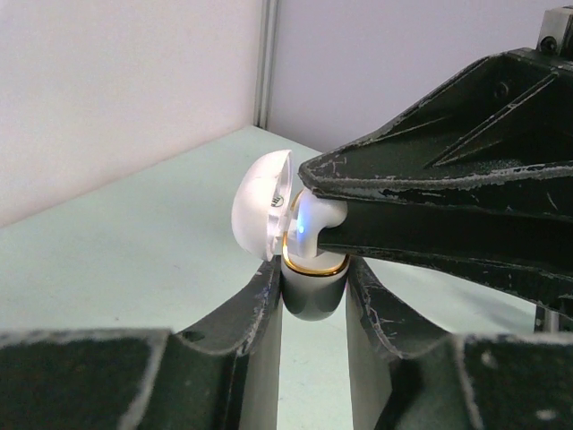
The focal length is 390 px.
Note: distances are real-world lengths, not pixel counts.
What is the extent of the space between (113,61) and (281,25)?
1.361ft

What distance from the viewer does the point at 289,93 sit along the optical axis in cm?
95.2

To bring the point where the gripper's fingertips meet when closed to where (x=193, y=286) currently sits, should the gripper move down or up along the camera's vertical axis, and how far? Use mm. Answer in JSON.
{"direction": "down", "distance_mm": 75}

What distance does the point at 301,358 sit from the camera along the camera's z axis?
1.463 ft

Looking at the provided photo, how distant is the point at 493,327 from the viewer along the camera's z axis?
515mm

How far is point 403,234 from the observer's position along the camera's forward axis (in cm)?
11.5

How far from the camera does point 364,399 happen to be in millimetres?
84

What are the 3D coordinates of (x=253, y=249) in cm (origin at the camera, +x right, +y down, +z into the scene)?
(-1.0, 1.1, 11.9)

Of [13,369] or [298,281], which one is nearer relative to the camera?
[13,369]

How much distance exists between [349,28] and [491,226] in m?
0.798

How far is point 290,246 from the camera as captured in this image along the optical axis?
118mm

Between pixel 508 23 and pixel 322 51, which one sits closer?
pixel 508 23

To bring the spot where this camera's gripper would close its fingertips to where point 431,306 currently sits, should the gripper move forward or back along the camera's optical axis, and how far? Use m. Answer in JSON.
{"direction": "forward", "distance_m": 0.388}

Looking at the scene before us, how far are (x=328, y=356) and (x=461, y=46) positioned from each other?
61.1 centimetres

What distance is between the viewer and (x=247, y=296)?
10.3 centimetres

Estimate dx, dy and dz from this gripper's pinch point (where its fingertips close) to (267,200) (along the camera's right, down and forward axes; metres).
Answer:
(-0.018, -0.024, -0.031)

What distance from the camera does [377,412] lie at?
0.216 ft

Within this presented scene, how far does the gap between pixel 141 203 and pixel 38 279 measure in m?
0.195

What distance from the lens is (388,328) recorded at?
3.08 inches

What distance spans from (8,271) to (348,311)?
52.9 centimetres

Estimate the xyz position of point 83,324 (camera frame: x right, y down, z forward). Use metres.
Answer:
(-0.227, 0.124, 0.456)

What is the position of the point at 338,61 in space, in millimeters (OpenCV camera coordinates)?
(118, -340, 843)

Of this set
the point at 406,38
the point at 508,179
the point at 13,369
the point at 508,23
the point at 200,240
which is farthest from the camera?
the point at 406,38

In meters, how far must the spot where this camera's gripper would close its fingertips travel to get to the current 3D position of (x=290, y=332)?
0.350

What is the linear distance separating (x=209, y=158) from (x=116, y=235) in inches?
11.21

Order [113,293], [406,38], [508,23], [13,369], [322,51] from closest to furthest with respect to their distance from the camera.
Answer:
[13,369], [113,293], [508,23], [406,38], [322,51]
